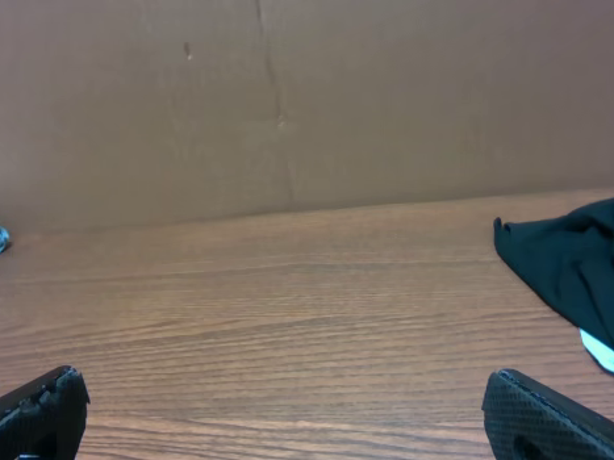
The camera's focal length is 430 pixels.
(1) Please estimate how far the black fabric at pixel (610, 260) lies ahead of the gripper tips along its pointing axis. I need it in m.
Solution: 0.276
(2) For the next grasp on the black fabric at pixel (610, 260), shift left or shift right?
Solution: right
